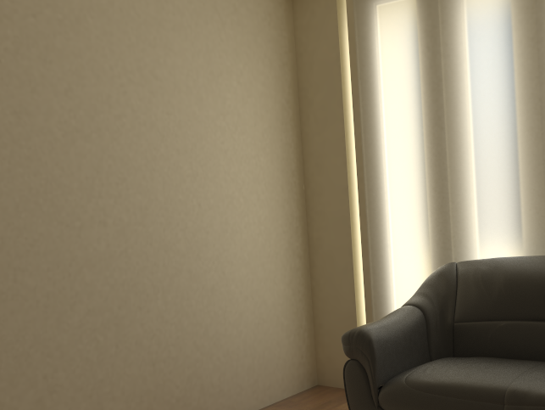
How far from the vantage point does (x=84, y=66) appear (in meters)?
3.68

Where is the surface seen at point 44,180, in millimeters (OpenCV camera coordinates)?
(-1046, -112, 3477)

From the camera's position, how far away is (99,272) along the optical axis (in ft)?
12.1

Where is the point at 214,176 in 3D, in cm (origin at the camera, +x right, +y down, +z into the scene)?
(-34, -16, 433)

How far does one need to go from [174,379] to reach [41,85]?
5.47 ft

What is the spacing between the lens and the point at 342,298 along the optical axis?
4.85 meters

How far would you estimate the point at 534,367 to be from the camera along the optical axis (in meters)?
3.31

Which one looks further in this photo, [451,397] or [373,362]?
[373,362]

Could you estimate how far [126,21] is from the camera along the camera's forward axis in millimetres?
3887

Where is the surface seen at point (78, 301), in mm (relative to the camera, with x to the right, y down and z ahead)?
(-925, 461, 3590)

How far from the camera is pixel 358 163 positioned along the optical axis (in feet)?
15.4

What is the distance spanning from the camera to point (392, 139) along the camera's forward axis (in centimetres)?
452

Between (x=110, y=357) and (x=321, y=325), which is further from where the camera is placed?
(x=321, y=325)

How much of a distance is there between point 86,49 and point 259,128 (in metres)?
1.31

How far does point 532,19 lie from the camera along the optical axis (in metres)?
3.94

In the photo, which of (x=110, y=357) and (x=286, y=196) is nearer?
(x=110, y=357)

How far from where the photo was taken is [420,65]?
4.37 metres

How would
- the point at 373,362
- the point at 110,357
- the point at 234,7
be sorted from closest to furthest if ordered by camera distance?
the point at 373,362, the point at 110,357, the point at 234,7

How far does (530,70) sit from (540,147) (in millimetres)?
411

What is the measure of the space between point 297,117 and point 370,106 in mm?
563

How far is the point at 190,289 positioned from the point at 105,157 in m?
0.89

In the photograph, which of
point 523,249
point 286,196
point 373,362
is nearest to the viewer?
point 373,362

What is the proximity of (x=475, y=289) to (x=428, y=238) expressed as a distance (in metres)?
0.64
